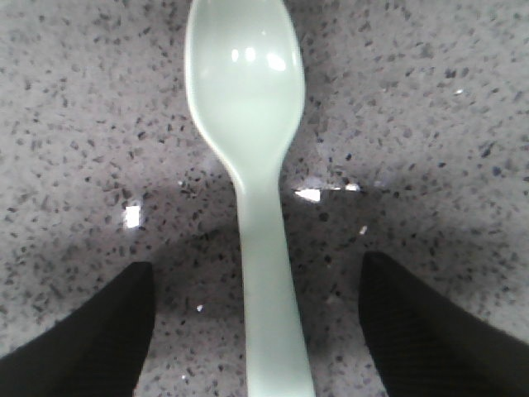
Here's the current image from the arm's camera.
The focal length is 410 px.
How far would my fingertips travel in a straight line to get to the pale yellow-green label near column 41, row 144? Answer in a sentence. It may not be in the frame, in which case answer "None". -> None
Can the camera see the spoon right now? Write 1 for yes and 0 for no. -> 1
